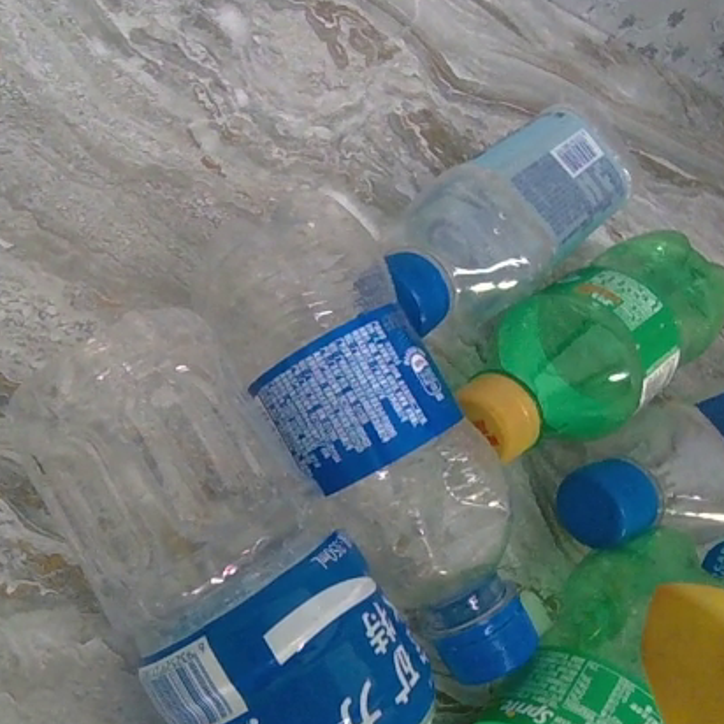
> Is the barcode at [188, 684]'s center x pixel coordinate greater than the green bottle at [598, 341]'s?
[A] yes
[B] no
B
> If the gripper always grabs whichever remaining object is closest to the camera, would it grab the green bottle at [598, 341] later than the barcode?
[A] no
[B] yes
B
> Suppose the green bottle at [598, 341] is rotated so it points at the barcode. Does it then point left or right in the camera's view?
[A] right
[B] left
B
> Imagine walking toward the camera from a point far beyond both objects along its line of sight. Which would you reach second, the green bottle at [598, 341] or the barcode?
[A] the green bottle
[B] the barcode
B
